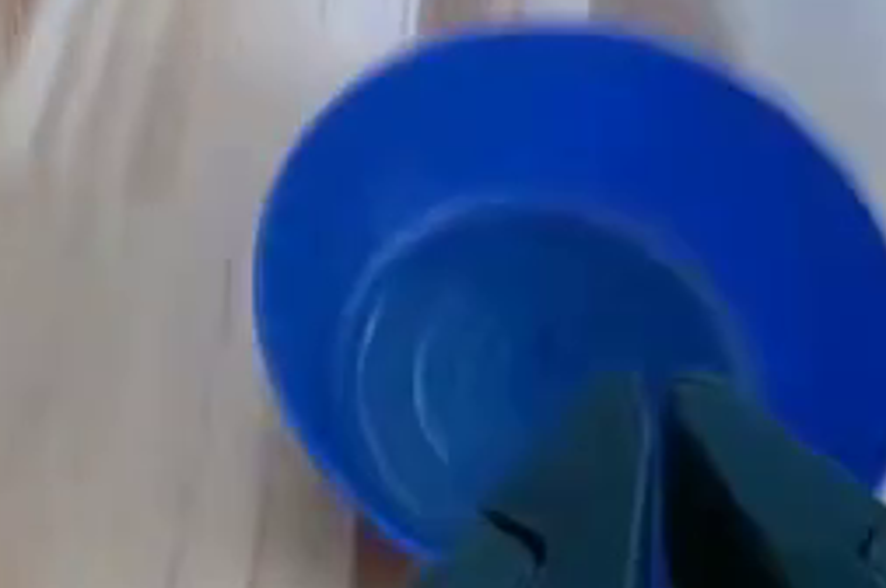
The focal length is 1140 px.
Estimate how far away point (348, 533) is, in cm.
21.5
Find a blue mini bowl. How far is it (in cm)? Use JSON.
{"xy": [558, 215], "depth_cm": 24.9}
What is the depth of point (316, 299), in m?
0.222
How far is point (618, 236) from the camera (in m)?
0.249
